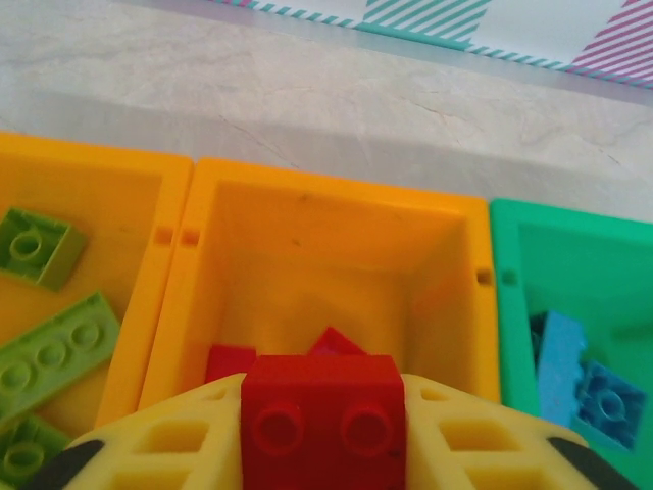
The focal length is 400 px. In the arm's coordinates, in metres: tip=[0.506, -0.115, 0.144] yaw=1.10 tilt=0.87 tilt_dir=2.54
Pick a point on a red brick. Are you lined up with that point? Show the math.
Red brick: pixel (321, 419)
Spot straight below the gripper: (324, 398)
Error right in the image ≈ -0.004 m
Error up in the image ≈ -0.004 m
Image right, in the arm's axes = (cos(yaw), sin(yaw)) = (cos(1.10), sin(1.10)) = (0.454, 0.891)
Image up, in the arm's axes = (-sin(yaw), cos(yaw)) = (-0.891, 0.454)
Move = error right · image right + error up · image up = -0.004 · (0.454, 0.891) + (-0.004) · (-0.891, 0.454) = (0.002, -0.005) m
Target = tip + move = (0.506, -0.115) + (0.002, -0.005) = (0.508, -0.120) m
Distance to move = √(0.002² + (-0.005)²) = 0.005 m
Lined up (within 0.02 m)? 0.005 < 0.02, so yes
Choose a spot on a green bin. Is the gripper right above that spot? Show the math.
Green bin: pixel (571, 219)
Spot straight below the gripper: (324, 398)
Error right in the image ≈ 0.112 m
Error up in the image ≈ 0.071 m
Image right, in the arm's axes = (cos(yaw), sin(yaw)) = (cos(1.10), sin(1.10)) = (0.454, 0.891)
Image up, in the arm's axes = (-sin(yaw), cos(yaw)) = (-0.891, 0.454)
Move = error right · image right + error up · image up = 0.112 · (0.454, 0.891) + 0.071 · (-0.891, 0.454) = (-0.012, 0.132) m
Target = tip + move = (0.506, -0.115) + (-0.012, 0.132) = (0.494, 0.017) m
Distance to move = √((-0.012)² + 0.132²) = 0.133 m
Lined up (within 0.02 m)? 0.133 ≥ 0.02, so no
